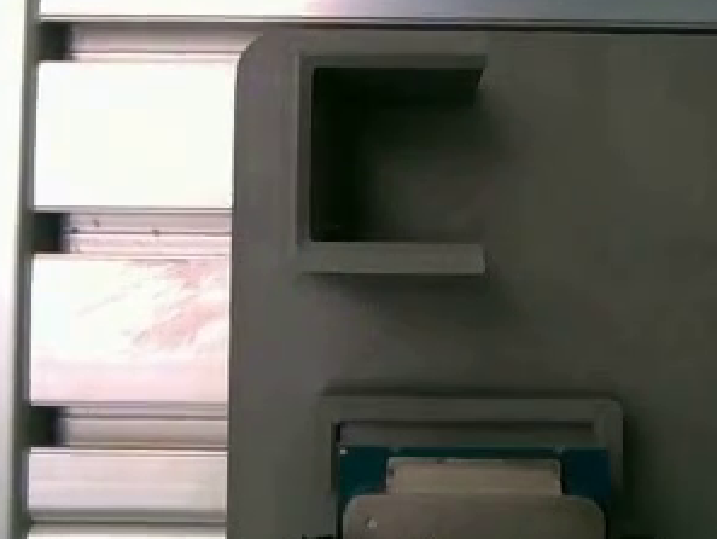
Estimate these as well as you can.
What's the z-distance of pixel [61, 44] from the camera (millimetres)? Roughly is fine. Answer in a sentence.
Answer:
The depth is 203 mm.
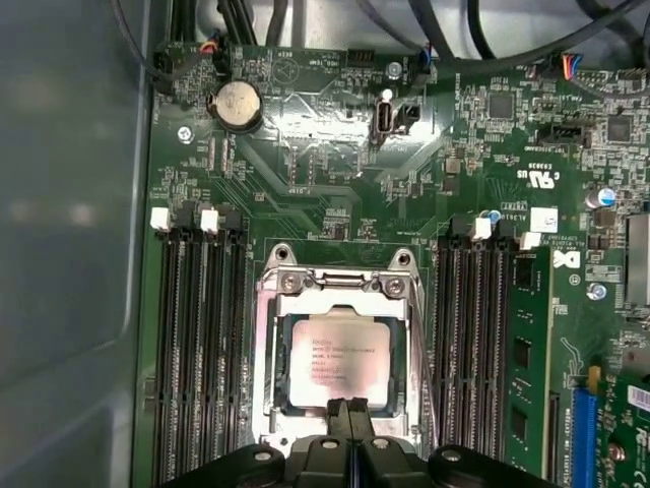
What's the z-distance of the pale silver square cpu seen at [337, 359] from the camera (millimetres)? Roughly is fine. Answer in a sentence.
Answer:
The depth is 176 mm.
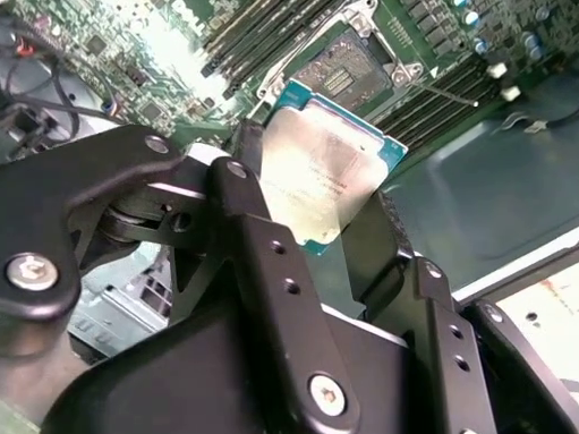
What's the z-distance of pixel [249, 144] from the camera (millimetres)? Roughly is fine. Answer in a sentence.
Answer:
The depth is 136 mm.
